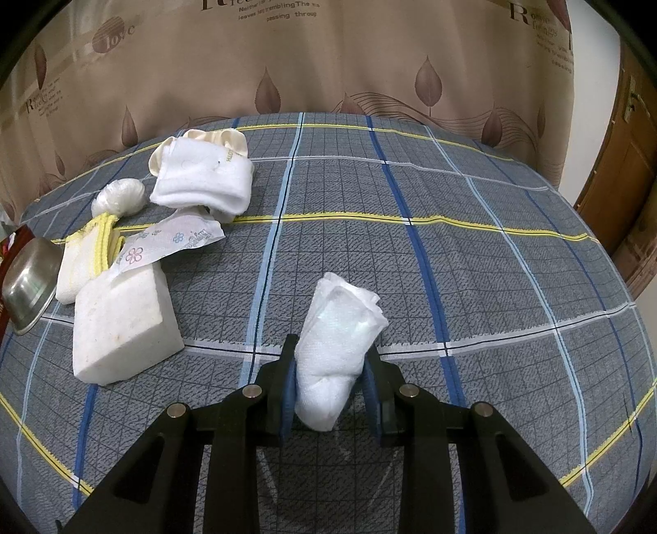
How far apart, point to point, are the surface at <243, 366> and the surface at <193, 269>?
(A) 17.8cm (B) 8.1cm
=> B
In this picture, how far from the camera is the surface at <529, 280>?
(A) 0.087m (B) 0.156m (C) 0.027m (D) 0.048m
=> B
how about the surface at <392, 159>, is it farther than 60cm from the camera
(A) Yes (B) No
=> B
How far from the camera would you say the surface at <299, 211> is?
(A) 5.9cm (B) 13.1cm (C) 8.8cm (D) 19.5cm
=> D
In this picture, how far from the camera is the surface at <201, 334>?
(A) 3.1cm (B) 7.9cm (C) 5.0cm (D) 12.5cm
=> D
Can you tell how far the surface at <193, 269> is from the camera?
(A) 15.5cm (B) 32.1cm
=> A
